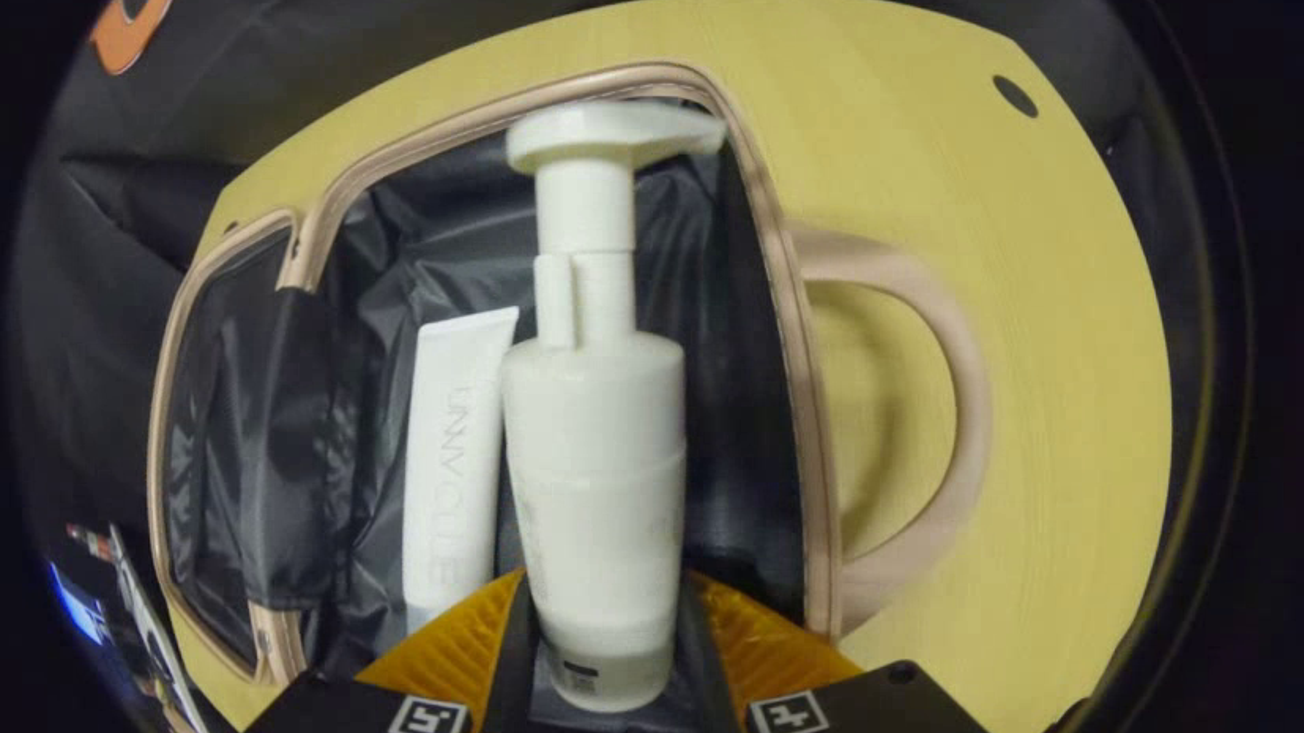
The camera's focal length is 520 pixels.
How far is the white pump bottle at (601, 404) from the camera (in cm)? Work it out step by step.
Actual span ≈ 3.8 cm
Endpoints: (501, 394), (684, 413)
Span in the image = √((684 − 501)² + (413 − 394)²) = 184 px
Depth = focal length × actual span / span in the image = 520 × 3.8 / 184 = 10.7 cm
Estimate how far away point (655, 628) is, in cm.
12.0
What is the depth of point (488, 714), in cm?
8.0
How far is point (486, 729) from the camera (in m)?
0.075
